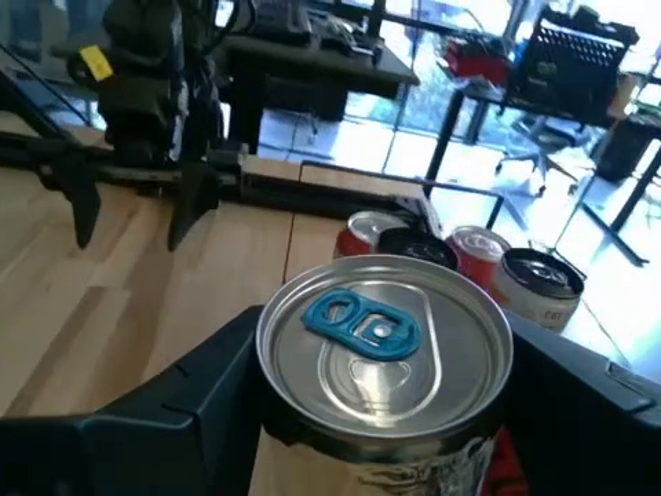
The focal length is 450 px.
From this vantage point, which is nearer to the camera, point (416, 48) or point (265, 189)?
point (265, 189)

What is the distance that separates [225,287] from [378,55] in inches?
30.70

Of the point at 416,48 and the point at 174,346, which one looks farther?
the point at 416,48

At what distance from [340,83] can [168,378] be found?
3.403ft

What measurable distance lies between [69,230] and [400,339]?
57.1cm

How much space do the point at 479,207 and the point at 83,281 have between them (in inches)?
112.18

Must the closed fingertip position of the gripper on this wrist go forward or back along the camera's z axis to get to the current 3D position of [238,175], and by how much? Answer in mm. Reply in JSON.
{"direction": "forward", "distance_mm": 324}

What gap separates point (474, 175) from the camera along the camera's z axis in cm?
346.9

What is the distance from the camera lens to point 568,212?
3.192m

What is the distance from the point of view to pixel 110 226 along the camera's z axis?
1.898 feet

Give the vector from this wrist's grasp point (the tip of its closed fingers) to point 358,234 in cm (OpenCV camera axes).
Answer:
(0.9, -2.9, 24.4)

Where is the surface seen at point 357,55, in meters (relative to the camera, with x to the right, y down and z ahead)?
(0.063, -0.450, 1.047)

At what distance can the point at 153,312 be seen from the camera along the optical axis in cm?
47.2

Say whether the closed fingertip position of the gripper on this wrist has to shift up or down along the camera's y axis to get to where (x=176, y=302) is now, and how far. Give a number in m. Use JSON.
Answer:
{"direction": "down", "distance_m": 0.040}

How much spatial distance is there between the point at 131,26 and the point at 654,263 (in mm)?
3288

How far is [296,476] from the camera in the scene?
78 mm

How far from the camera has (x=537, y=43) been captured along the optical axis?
199.8 cm

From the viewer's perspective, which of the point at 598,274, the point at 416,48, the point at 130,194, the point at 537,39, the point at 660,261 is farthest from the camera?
the point at 416,48

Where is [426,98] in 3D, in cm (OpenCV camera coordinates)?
(73.7, -114.8, 342.3)

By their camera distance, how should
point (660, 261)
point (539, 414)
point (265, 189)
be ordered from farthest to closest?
point (660, 261) > point (265, 189) > point (539, 414)

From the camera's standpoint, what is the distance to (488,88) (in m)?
2.273

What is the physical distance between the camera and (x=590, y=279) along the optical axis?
8.120 ft

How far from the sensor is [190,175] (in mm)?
405

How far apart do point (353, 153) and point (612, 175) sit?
209.8 cm

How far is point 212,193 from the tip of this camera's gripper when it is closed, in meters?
0.353

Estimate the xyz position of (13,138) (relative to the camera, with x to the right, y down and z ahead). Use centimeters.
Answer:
(-47.4, -16.3, 67.6)

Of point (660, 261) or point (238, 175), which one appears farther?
point (660, 261)
